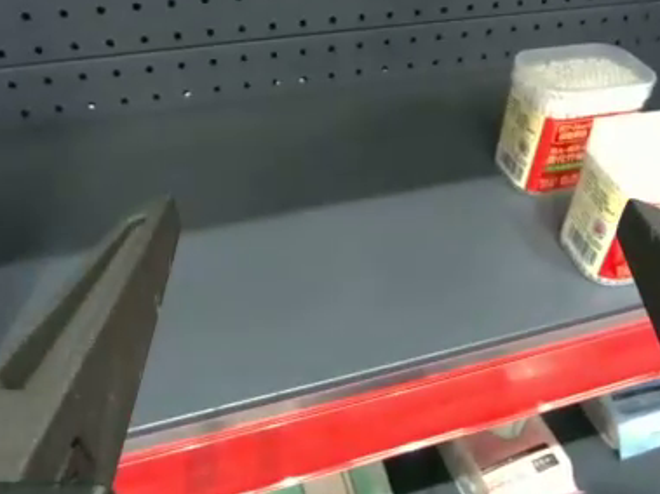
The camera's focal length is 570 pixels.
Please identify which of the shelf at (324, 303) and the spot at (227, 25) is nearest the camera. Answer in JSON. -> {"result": "shelf at (324, 303)"}
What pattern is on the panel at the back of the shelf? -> The back panel has rows of small holes in it.
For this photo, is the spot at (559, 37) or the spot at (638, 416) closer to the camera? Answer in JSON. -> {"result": "spot at (559, 37)"}
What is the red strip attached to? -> The red strip runs along the front edge of the grey shelf.
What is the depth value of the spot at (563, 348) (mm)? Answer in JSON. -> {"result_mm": 296}
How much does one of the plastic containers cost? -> I can't tell the price of the containers from this photo.
